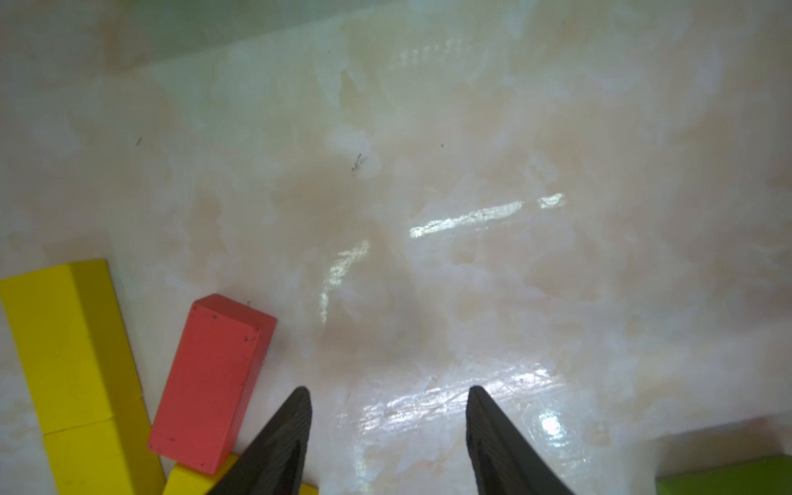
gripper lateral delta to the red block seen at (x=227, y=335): 6.5 cm left.
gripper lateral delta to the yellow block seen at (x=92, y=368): 12.1 cm left.
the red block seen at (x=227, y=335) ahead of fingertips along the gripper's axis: 2.0 cm.
